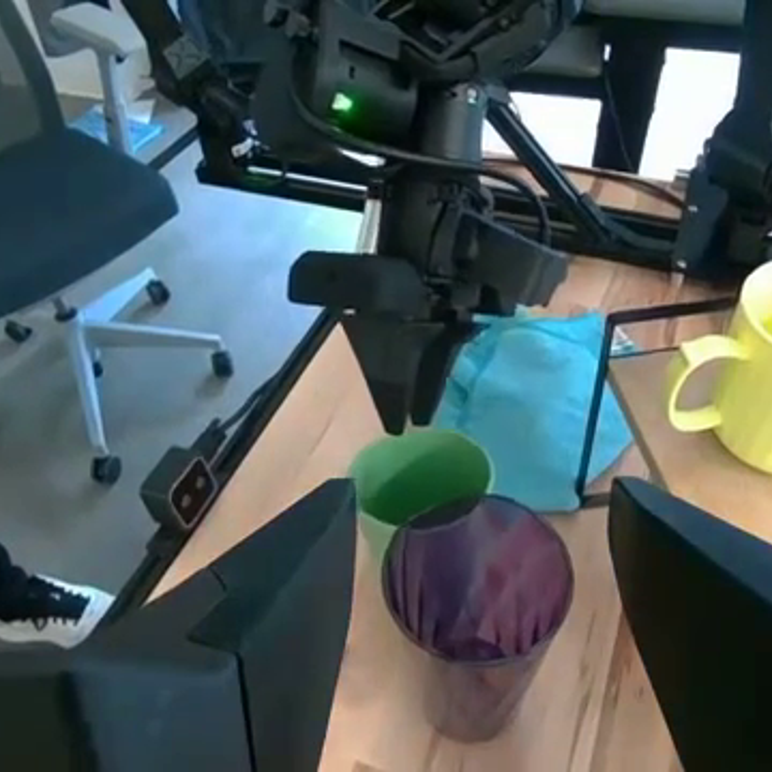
### How far in front of the end effector tip, along its axis, is the green cup at x=417, y=477?
A: 0.140 m
B: 0.281 m
B

### Please say if the green cup at x=417, y=477 is on the left or right of the tool.
A: right
B: left
B

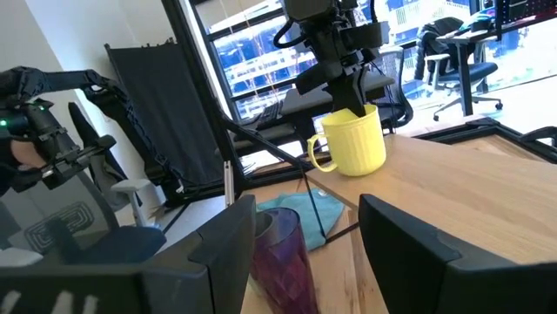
### How far in front of the end effector tip, along its axis, is the mug?
A: 0.054 m
B: 0.167 m
C: 0.095 m
D: 0.296 m
D

### Please say if the mug is on the left or right of the tool.
A: right
B: left
A

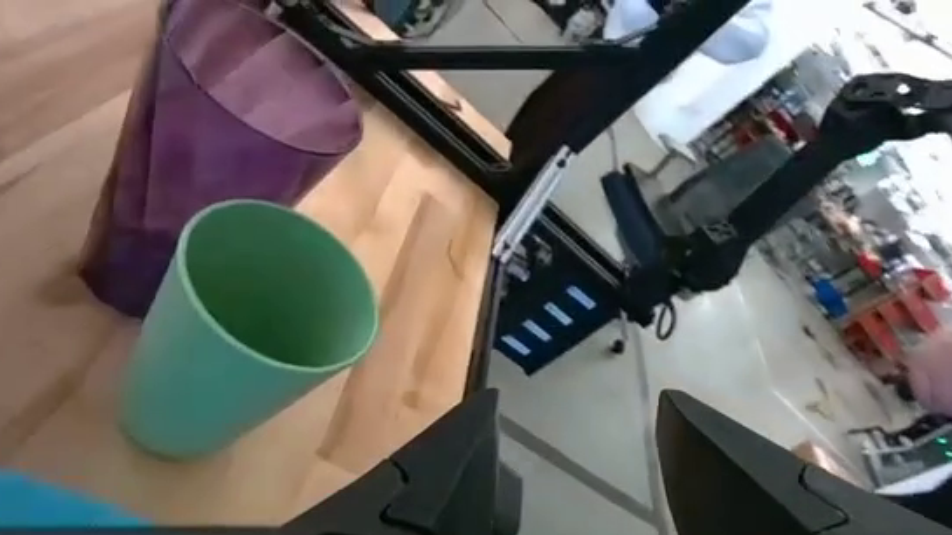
### How far in front of the end effector tip, along its axis, is the tumbler at x=219, y=121?
A: 0.232 m
B: 0.138 m
B

### Please say if the tumbler at x=219, y=121 is on the left or right of the tool.
A: left
B: right
A

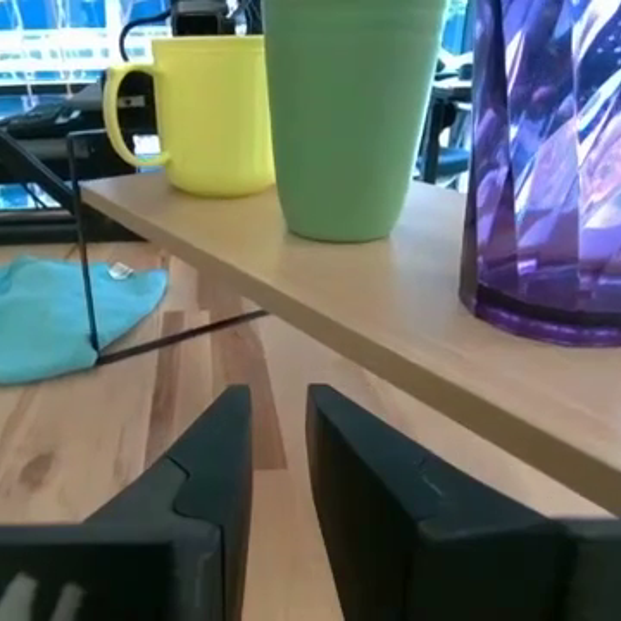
### How far in front of the end effector tip, along its axis, is the tumbler?
A: 0.054 m
B: 0.009 m
C: 0.030 m
D: 0.016 m
A

### Please say if the tumbler is on the left or right of the tool.
A: left
B: right
B

